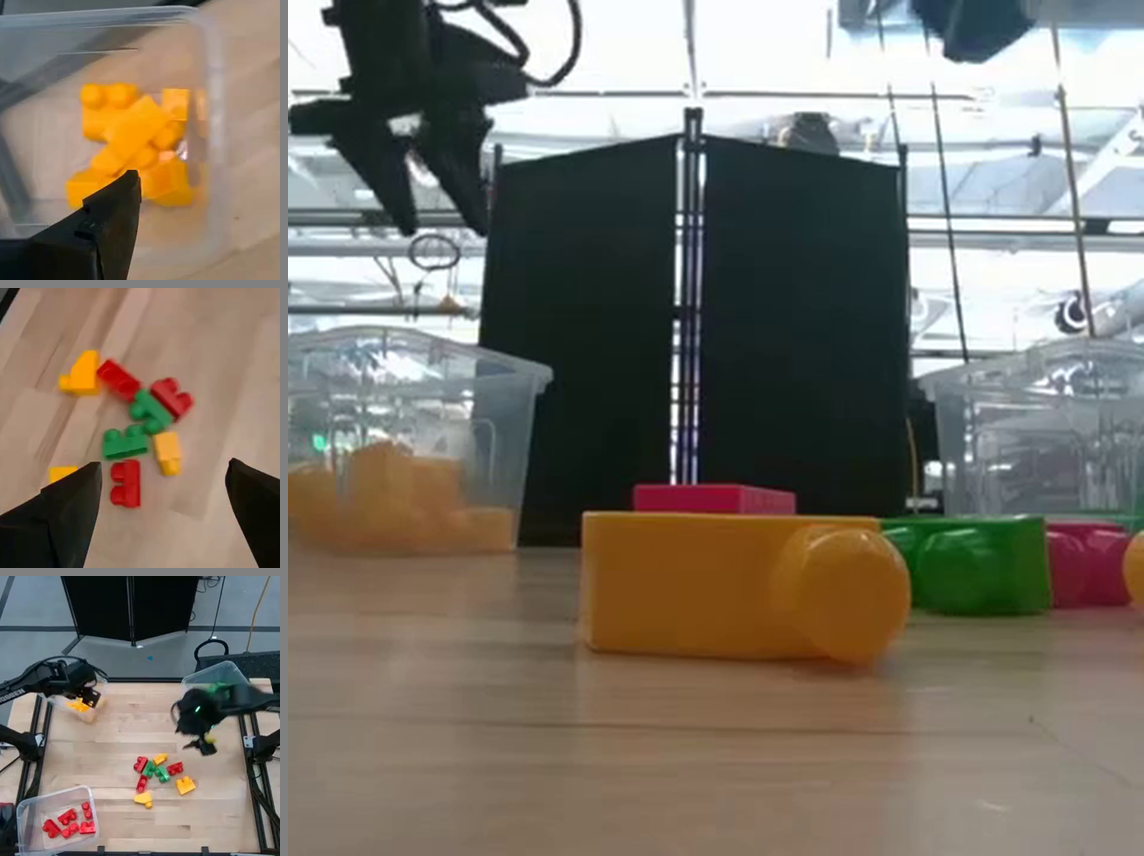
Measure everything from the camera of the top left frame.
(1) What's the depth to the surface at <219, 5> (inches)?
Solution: It's 13.7 inches away.
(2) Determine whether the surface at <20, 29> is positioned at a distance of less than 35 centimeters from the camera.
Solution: Yes.
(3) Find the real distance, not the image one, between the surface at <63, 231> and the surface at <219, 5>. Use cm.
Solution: It's about 36.6 centimeters.
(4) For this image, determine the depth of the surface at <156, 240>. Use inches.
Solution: Its depth is about 13.1 inches.
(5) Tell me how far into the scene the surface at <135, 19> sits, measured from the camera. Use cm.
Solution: It's roughly 21.1 centimeters from the lens.
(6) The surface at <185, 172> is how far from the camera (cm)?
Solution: Somewhere near 30.8 centimeters.
